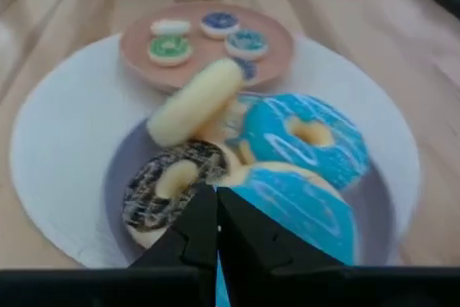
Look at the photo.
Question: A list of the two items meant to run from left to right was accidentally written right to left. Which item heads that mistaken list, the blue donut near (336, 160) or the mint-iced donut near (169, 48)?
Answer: the blue donut

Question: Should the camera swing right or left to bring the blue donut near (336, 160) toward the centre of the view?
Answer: right

